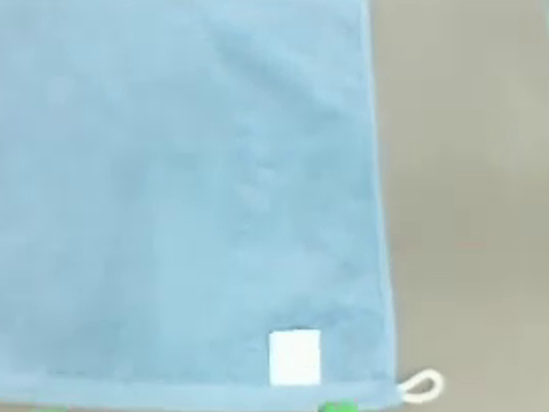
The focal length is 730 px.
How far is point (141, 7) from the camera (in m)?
0.556
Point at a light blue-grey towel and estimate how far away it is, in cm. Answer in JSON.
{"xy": [145, 232], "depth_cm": 49.3}
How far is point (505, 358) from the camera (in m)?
0.468
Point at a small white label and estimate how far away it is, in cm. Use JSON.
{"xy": [292, 348], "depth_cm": 46.9}
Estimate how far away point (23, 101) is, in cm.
52.5
